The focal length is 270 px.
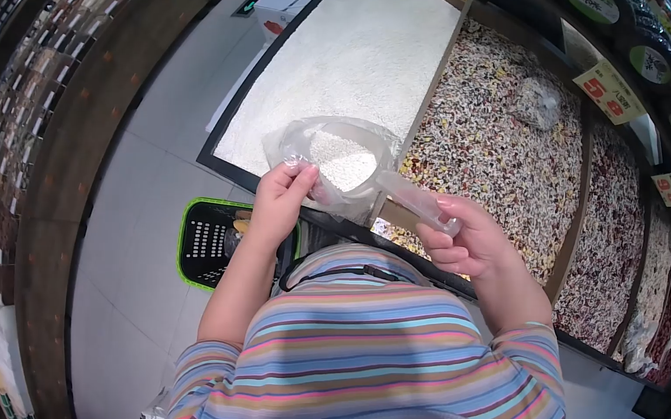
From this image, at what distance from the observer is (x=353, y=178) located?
0.382 metres

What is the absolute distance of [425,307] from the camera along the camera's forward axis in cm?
25.8

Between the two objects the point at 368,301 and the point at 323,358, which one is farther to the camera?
the point at 368,301

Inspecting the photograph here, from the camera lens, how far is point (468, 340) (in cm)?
23.1

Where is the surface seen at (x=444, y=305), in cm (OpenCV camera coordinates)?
(12.0, 10.3, 26.2)

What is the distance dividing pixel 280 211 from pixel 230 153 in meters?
0.338

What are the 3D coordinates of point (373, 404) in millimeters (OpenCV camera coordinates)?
(29, 143, 158)

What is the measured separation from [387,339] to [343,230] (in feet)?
1.070

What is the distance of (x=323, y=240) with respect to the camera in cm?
131.5

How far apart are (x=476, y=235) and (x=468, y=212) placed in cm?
2.6

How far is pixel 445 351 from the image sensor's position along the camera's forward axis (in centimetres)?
21.0

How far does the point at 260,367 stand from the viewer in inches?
7.98

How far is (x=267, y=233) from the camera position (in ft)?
0.969

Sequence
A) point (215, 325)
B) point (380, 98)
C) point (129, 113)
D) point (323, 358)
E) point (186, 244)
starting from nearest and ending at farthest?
point (323, 358), point (215, 325), point (380, 98), point (186, 244), point (129, 113)

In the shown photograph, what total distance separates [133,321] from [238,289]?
1.727 m

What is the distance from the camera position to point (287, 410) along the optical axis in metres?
0.158

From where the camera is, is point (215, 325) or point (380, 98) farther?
point (380, 98)

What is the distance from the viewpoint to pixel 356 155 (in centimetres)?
39.6

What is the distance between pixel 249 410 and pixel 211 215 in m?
1.104

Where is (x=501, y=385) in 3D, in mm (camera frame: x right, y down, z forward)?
(146, 149, 161)

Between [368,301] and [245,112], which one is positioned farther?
[245,112]

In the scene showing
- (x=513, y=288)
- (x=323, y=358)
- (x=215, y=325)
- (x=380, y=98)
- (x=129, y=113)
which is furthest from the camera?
(x=129, y=113)

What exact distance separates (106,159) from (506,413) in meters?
2.217
